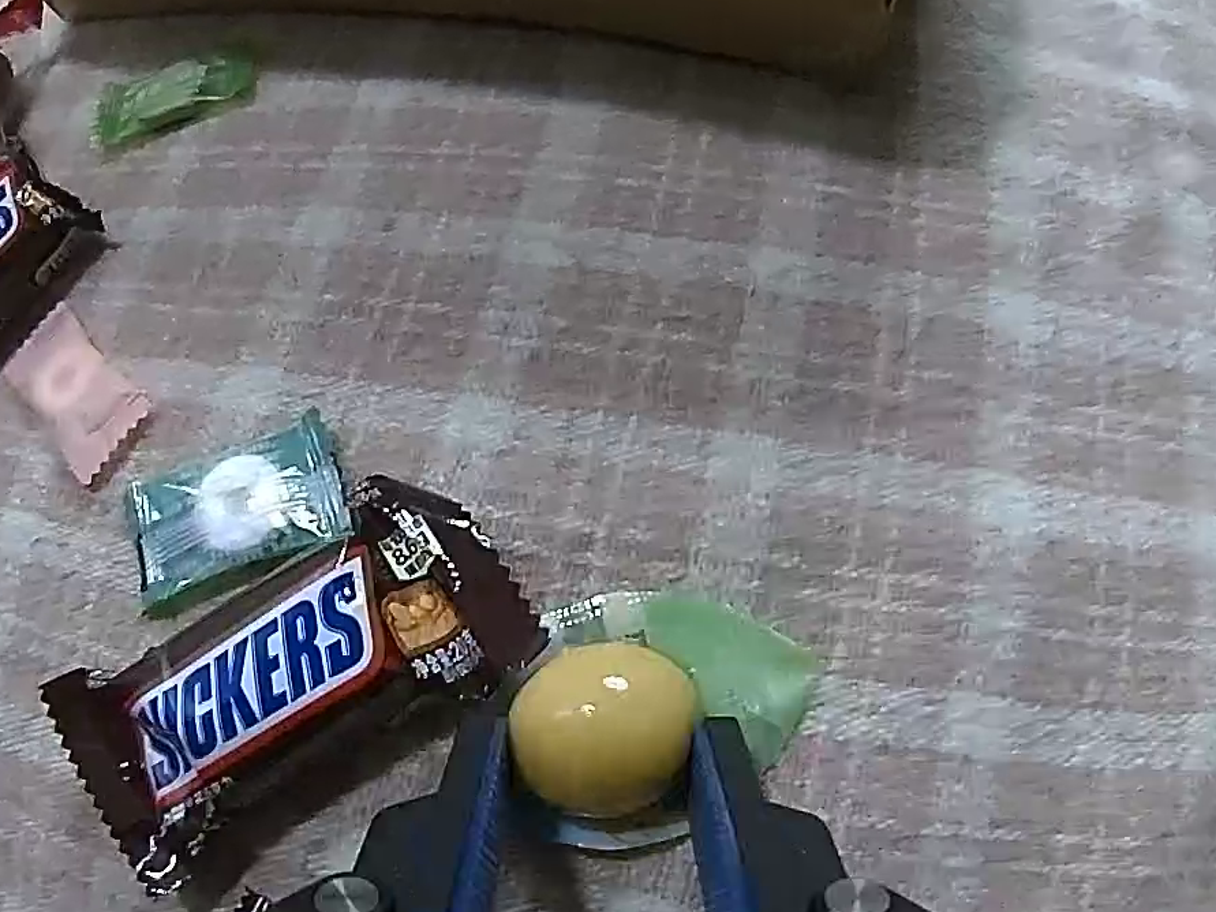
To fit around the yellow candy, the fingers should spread 2.6 cm.
